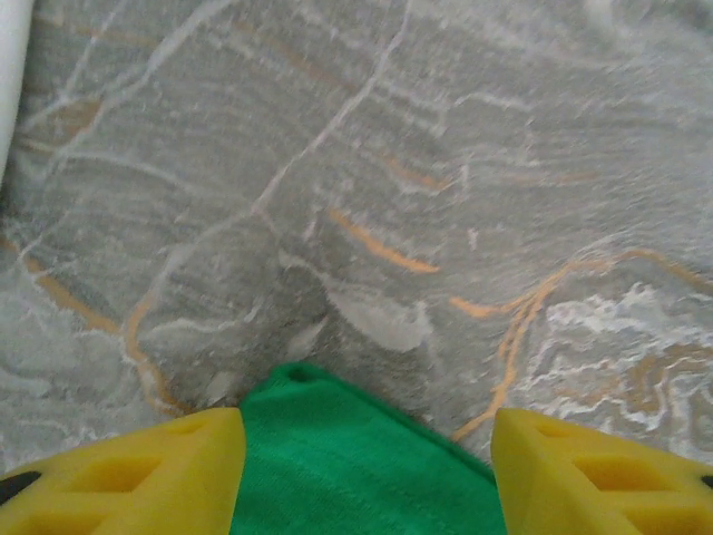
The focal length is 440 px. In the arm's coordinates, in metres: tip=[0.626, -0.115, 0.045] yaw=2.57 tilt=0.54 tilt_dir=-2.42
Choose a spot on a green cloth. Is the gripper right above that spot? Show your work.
Green cloth: at (338, 463)
Spot straight below the gripper: (358, 415)
Gap right in the picture: about -0.005 m
Gap up in the picture: about -0.011 m
Picture right, in the arm's axes = (cos(yaw), sin(yaw)) = (cos(2.57), sin(2.57)) = (-0.841, 0.541)
Picture up, in the arm's axes = (-sin(yaw), cos(yaw)) = (-0.541, -0.841)
Move = gap right * picture right + gap up * picture up = -0.005 * (-0.841, 0.541) + (-0.011) * (-0.541, -0.841) = (0.010, 0.007) m
Target = tip + move = (0.626, -0.115) + (0.010, 0.007) = (0.636, -0.108) m
Distance to move = sqrt(0.010^2 + 0.007^2) = 0.012 m
Lined up (within 0.02 m)? 0.012 < 0.02, so yes
